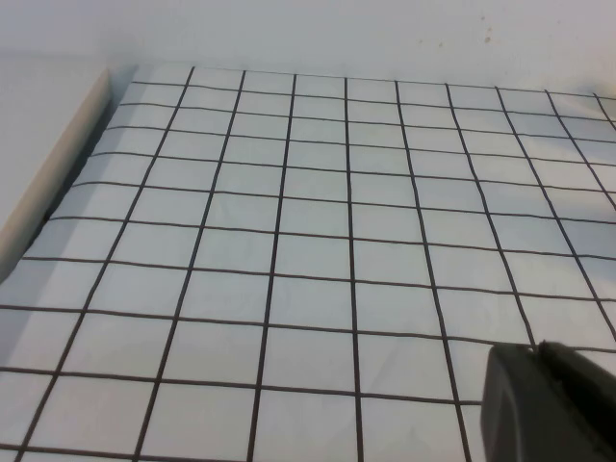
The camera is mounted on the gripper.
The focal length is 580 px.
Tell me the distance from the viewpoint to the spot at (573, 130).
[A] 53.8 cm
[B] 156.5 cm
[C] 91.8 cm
A

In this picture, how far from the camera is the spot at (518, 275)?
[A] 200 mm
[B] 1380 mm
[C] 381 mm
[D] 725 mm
C

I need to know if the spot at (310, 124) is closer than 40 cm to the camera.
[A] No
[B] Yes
A

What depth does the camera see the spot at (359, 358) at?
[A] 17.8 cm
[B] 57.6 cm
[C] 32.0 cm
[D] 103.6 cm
C

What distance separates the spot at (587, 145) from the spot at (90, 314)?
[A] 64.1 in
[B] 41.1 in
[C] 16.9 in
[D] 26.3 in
C

